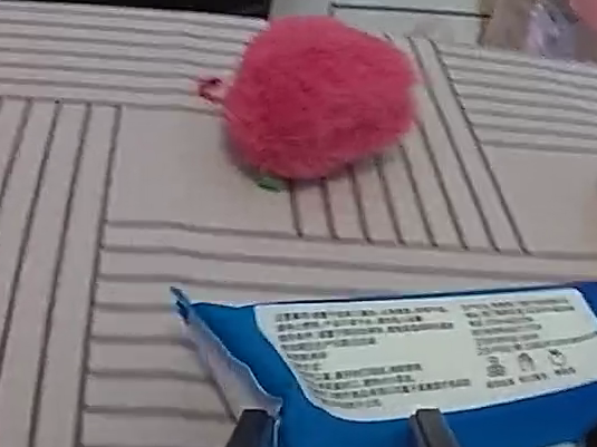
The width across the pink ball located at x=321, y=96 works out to 54 millimetres.
